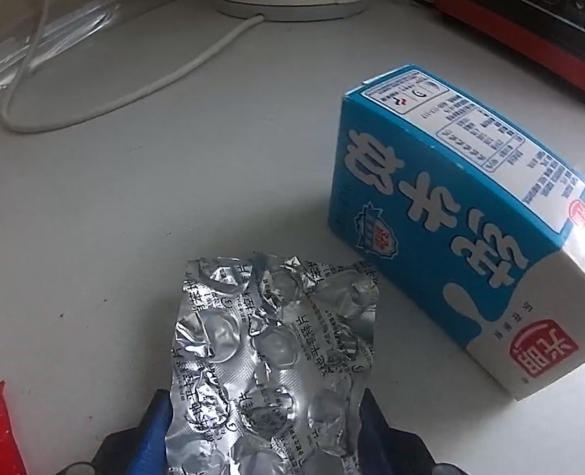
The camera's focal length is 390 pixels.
The spot at pixel 530,16 lies at roughly 23.5 cm from the camera.
The spot at pixel 160,422 lies at roughly 9.3 cm from the camera.
From the camera's viewpoint, the closer of the spot at pixel 206,387 and the spot at pixel 347,2 is the spot at pixel 206,387.
Straight-line distance, the spot at pixel 227,305 to the spot at pixel 9,128: 23.6 cm.
The distance from the camera to the spot at pixel 9,128 minus the distance to the spot at pixel 227,305 comes out to 10.3 cm.
Along the camera's viewing axis, the spot at pixel 451,288 is 12.0 cm out.
